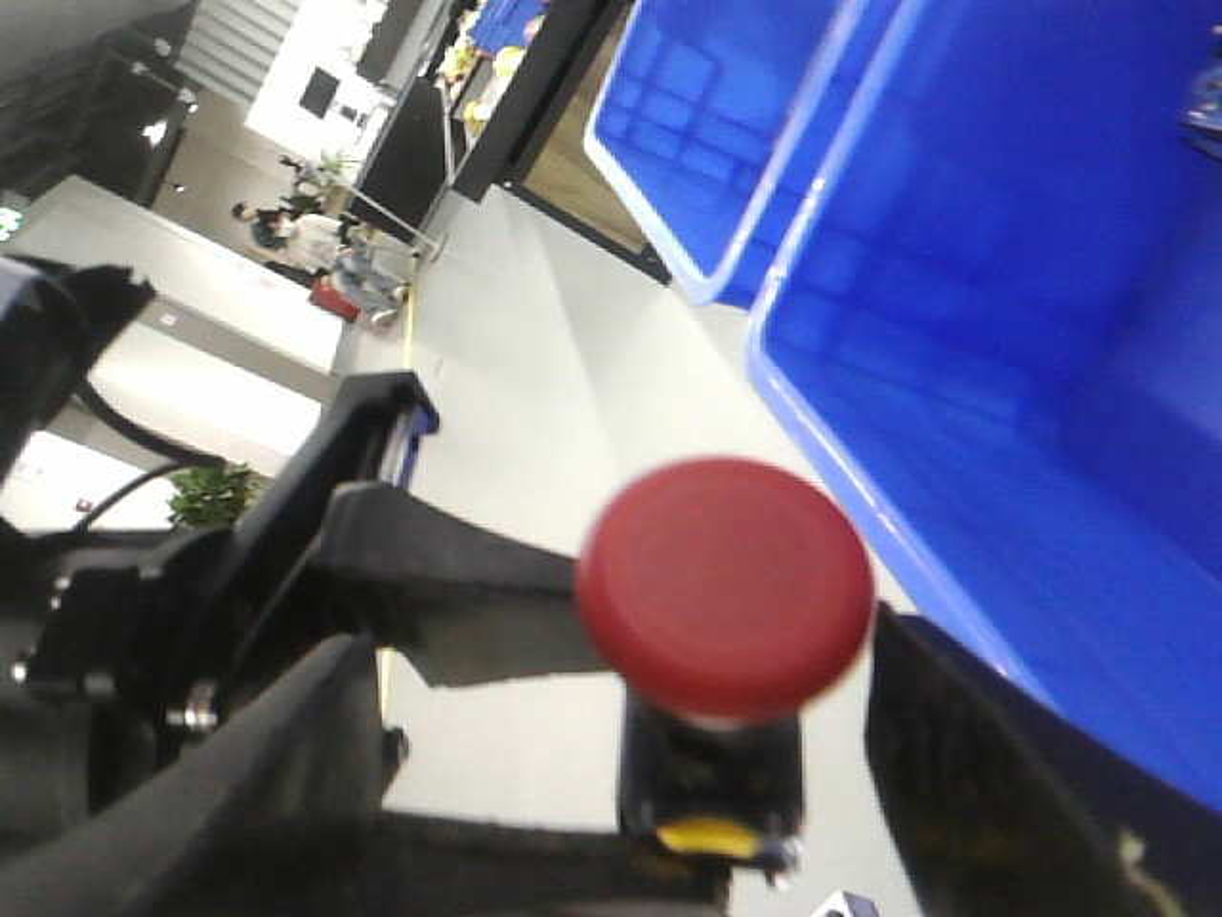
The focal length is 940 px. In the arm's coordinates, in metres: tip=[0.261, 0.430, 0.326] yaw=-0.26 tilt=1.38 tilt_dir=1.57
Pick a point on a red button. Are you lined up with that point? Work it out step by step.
Red button: at (728, 587)
Where the gripper would land if lowered vertically: (629, 694)
Offset right in the image ~ 0.014 m
Offset up in the image ~ 0.010 m
Image right, in the arm's axes = (cos(yaw), sin(yaw)) = (cos(-0.26), sin(-0.26)) = (0.966, -0.257)
Image up, in the arm's axes = (-sin(yaw), cos(yaw)) = (0.257, 0.966)
Move = offset right * image right + offset up * image up = 0.014 * (0.966, -0.257) + 0.010 * (0.257, 0.966) = (0.016, 0.006) m
New position = tip + move = (0.261, 0.430) + (0.016, 0.006) = (0.277, 0.436) m
Distance to move = sqrt(0.016**2 + 0.006**2) = 0.017 m
Lined up (within 0.02 m)? 0.017 < 0.02, so yes
